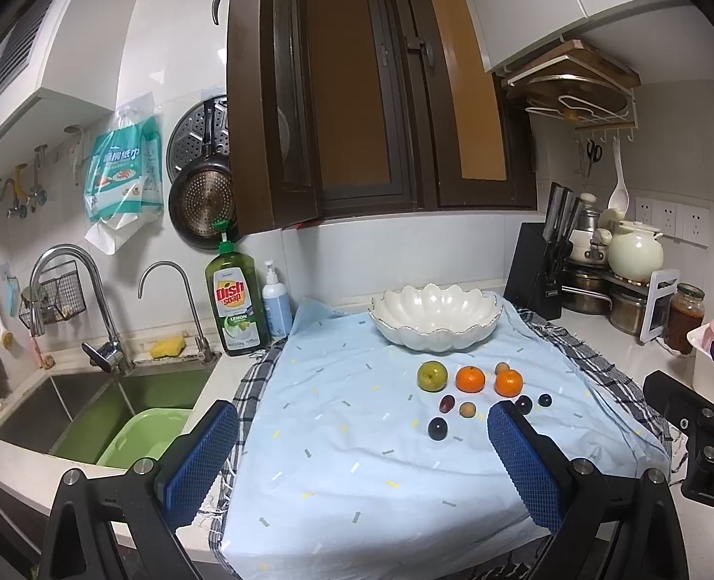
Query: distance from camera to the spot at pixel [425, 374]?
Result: about 43.2 cm
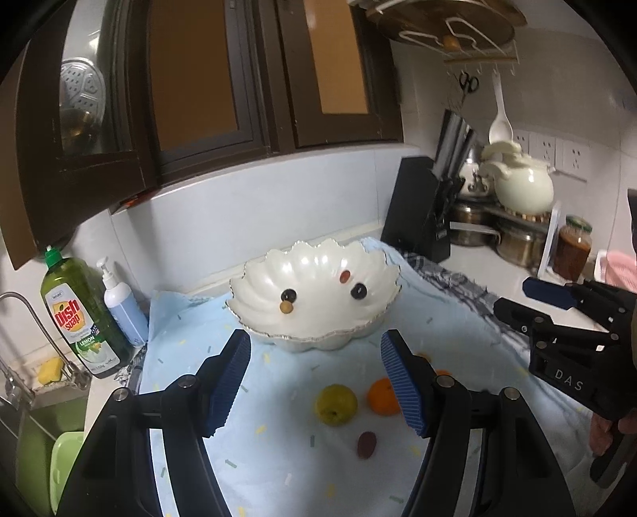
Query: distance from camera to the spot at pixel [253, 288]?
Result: about 43.7 cm
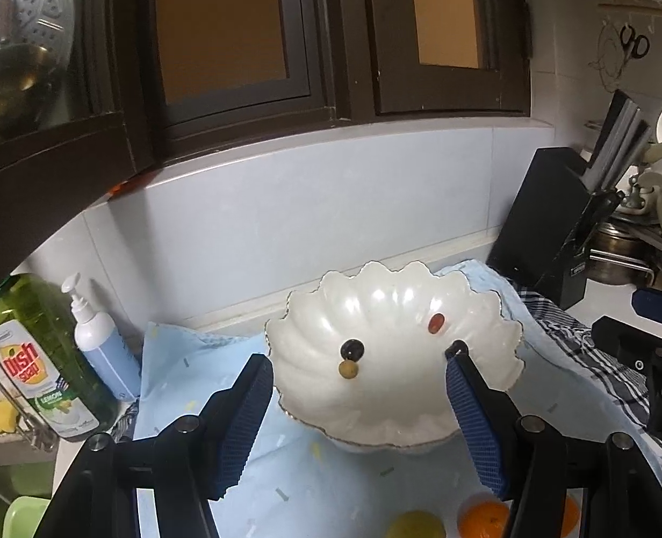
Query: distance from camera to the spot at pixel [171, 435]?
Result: about 6.9 cm
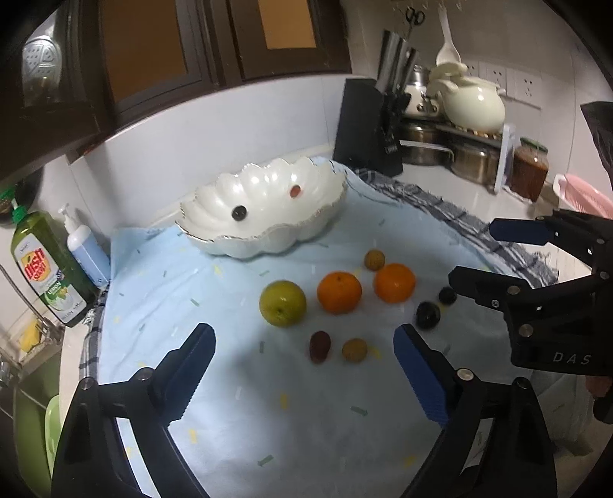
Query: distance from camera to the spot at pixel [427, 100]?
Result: about 41.6 cm
